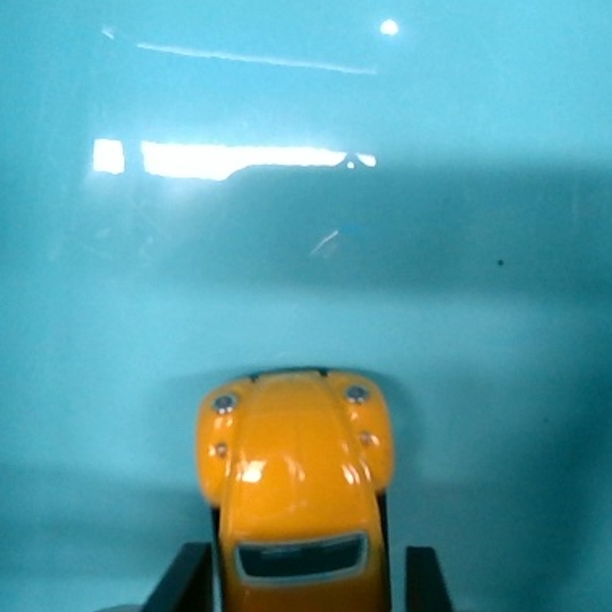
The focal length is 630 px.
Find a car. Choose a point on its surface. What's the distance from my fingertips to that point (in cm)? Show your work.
Where the fingertips would meet: pixel (308, 602), depth ≈ 16.4 cm
Car: pixel (297, 554), depth ≈ 13.6 cm
Forward = object depth − fingertip depth = 13.6 − 16.4 = -2.8 cm
Right of the fingertips ≈ 0.0 cm
Down from the fingertips ≈ -2.1 cm
Straight-line distance = √(forward² + right² + down²) = √((-2.8)² + 0.0² + (-2.1)²) = 3.5 cm
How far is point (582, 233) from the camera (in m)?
0.159
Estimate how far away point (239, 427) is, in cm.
14.3
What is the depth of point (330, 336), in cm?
16.6
